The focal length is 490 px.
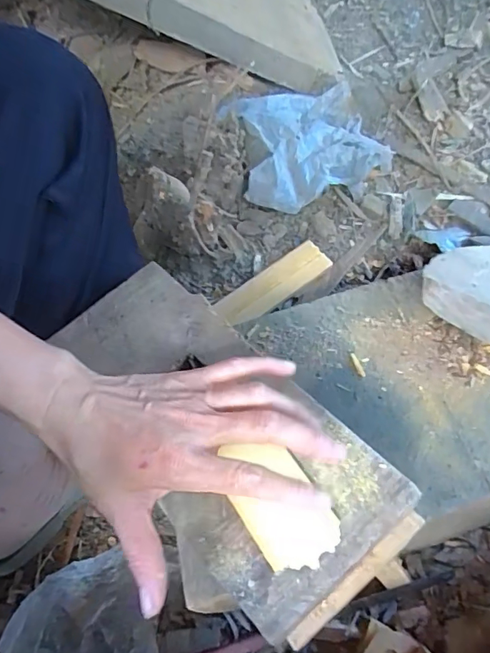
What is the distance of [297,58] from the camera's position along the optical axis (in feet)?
2.517

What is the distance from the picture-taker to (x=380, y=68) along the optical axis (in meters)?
0.850

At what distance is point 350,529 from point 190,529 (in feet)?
0.335

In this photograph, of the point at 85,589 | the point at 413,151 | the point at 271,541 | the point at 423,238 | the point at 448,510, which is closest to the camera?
the point at 271,541

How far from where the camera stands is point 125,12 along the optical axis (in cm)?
66.9

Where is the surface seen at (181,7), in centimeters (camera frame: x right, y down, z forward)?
(-8.4, -43.5, 67.7)

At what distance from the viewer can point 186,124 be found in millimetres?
666

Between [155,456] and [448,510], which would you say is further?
[448,510]

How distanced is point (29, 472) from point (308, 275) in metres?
0.393

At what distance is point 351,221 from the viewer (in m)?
0.694

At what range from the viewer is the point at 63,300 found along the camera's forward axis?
0.417 metres

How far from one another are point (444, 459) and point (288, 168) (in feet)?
1.443

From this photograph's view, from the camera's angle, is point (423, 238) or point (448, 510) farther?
point (423, 238)

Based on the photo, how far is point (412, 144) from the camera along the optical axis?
739 mm

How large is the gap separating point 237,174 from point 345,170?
15.3cm

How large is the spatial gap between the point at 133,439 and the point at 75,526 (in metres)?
0.314

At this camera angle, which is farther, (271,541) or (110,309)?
(110,309)

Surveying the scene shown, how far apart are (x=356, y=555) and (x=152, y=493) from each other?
5.08 inches

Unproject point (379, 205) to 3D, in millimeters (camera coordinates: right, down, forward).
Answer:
(196, -176, 697)

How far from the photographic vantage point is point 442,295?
1.433 feet

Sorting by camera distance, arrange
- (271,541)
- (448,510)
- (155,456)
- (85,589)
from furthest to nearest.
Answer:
(85,589)
(448,510)
(271,541)
(155,456)

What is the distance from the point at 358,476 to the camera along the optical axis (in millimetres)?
322

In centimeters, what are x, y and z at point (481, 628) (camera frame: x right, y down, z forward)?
(20.6, 26.2, 41.1)
